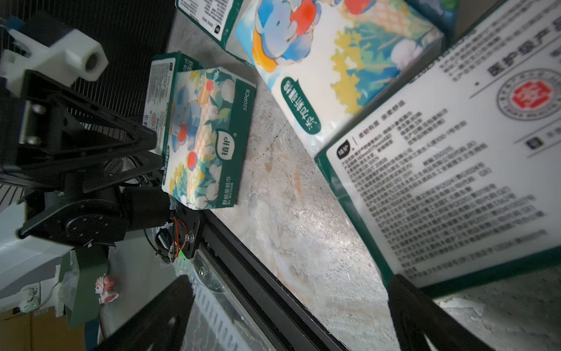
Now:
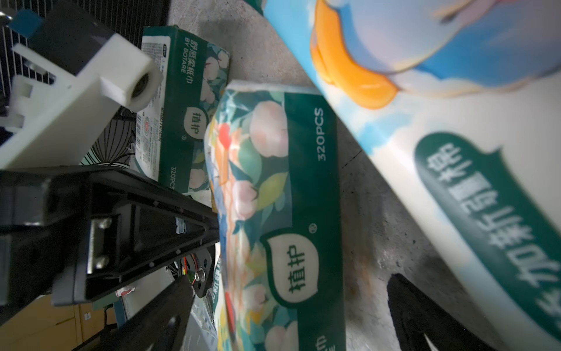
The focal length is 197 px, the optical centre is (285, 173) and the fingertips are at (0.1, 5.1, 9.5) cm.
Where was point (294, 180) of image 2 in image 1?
[232, 113]
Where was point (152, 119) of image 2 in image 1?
[159, 112]
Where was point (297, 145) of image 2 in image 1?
[237, 101]
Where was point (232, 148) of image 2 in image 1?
[212, 91]
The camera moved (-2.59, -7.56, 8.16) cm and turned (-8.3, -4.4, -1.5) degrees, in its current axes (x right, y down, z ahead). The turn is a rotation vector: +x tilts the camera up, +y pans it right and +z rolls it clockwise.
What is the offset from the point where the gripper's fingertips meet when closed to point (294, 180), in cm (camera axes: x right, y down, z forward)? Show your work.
Match in image 1: (232, 113)
Lens distortion: small, but non-square pixels can throw off triangulation
Estimated depth: about 8.3 cm
Right of the camera = (x - centre x) * depth / focal length = (294 - 285) * 8.3 / 197 = 0.4 cm
Down from the camera = (y - centre y) * depth / focal length = (180 - 173) * 8.3 / 197 = 0.3 cm
Offset = (right, down, depth) - fingertips = (0.4, 0.3, 8.3) - (0.1, 5.1, 9.5) = (0.3, -4.8, -1.2) cm
Between the fingers? no
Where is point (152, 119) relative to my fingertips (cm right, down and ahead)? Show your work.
Match in image 1: (159, 112)
Lens distortion: small
Corrected for the turn = (159, 112) rotated by (8.3, 4.4, 1.5) degrees = (175, 79)
Shift in y = 79 - 119 = -40 px
Pixels from centre = 79 - 173 = -94 px
Depth = (focal length * move down - pixels from centre * move ahead) / shift = (197 * (-7.56) - (-94) * 8.16) / (-40) = (-1489.32 - (-767.04)) / (-40) = -722.28 / (-40) = 18.1 cm
Right of the camera: about -12.2 cm
Down from the camera: about -4.6 cm
Offset = (right, down, depth) - fingertips = (-12.2, -4.6, 18.1) - (0.1, 5.1, 9.5) = (-12.3, -9.7, 8.6) cm
Between the fingers? no
